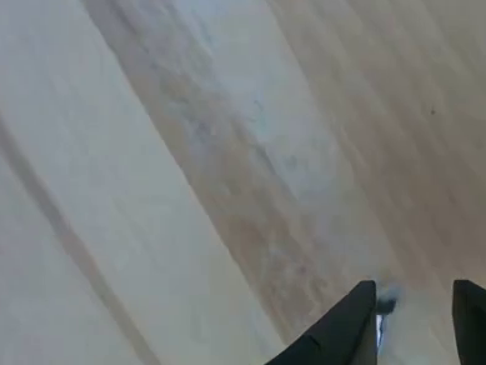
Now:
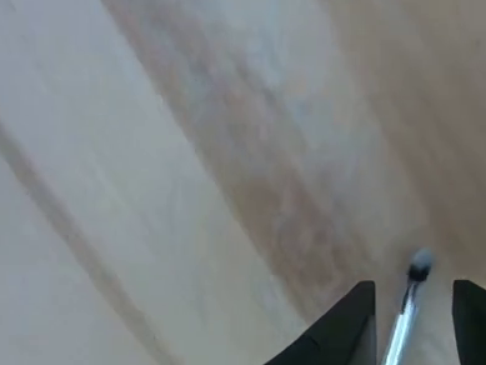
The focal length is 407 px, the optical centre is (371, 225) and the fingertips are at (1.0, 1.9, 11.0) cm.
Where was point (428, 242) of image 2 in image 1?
[395, 272]
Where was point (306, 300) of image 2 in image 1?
[288, 326]
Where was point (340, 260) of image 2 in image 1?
[318, 292]
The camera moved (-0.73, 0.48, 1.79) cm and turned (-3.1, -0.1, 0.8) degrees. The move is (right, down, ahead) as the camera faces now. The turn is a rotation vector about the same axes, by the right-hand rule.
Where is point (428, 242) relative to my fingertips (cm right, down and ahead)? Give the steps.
In image 1: (395, 272)
Lens distortion: small
Without the rotation = (395, 272) rotated by (3.1, 0.1, -0.8) degrees = (396, 249)
Parallax in x = 396 - 428 = -32 px
Pixels from centre = 396 - 371 = 25 px
Depth = (focal length * move right - pixels from centre * move ahead) / parallax = (407 * (-0.73) - 25 * 1.79) / (-32) = (-297.11 - 44.75) / (-32) = -341.86 / (-32) = 10.7 cm
Right of the camera = (x - centre x) * depth / focal length = (428 - 371) * 10.7 / 407 = 1.5 cm
Down from the camera = (y - centre y) * depth / focal length = (242 - 225) * 10.7 / 407 = 0.4 cm
From the fingertips = (right, down, depth) - fingertips = (1.5, 0.4, 10.7) - (1.0, 1.9, 11.0) = (0.5, -1.5, -0.3) cm
Would the fingertips close on that exact spot? maybe
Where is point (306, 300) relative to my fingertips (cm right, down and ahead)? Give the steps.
In image 1: (288, 326)
Lens distortion: small
Without the rotation = (288, 326) rotated by (3.1, 0.1, -0.8) degrees = (291, 304)
Parallax in x = 291 - 306 = -15 px
Pixels from centre = 291 - 371 = -80 px
Depth = (focal length * move right - pixels from centre * move ahead) / parallax = (407 * (-0.73) - (-80) * 1.79) / (-15) = (-297.11 - (-143.2)) / (-15) = -153.91 / (-15) = 10.3 cm
Right of the camera = (x - centre x) * depth / focal length = (306 - 371) * 10.3 / 407 = -1.6 cm
Down from the camera = (y - centre y) * depth / focal length = (300 - 225) * 10.3 / 407 = 1.9 cm
From the fingertips = (right, down, depth) - fingertips = (-1.6, 1.9, 10.3) - (1.0, 1.9, 11.0) = (-2.6, 0.0, -0.7) cm
Would the fingertips close on that exact spot? maybe
